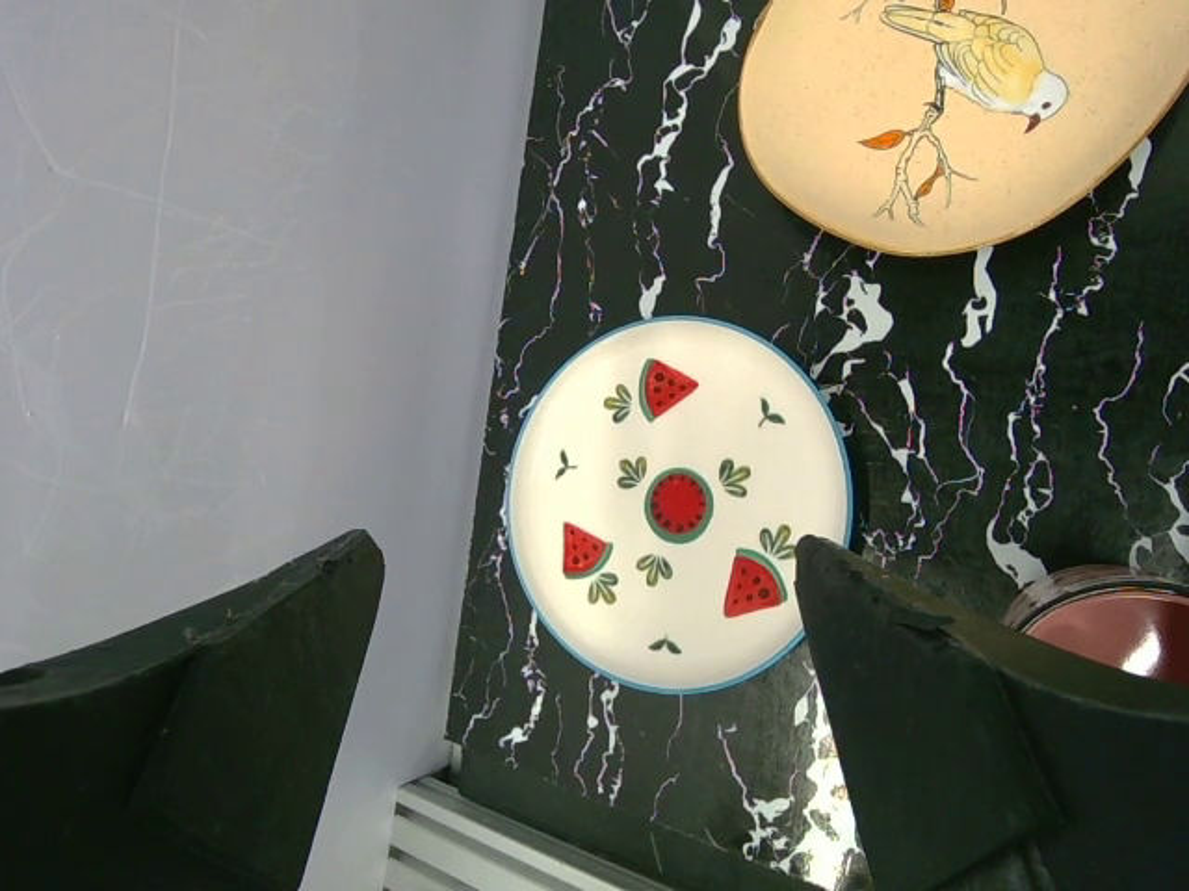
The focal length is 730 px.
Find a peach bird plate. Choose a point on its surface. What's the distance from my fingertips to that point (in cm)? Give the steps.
Where the fingertips would meet: at (587, 546), depth ≈ 14.9 cm
Peach bird plate: at (922, 129), depth ≈ 35.6 cm
Forward = object depth − fingertip depth = 35.6 − 14.9 = 20.7 cm
Right of the fingertips ≈ 16.3 cm
Down from the fingertips ≈ -18.0 cm
Distance = √(forward² + right² + down²) = √(20.7² + 16.3² + (-18.0)²) = 31.9 cm
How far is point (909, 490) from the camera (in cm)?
35.3
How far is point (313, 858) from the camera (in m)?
0.442
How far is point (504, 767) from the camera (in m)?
0.476
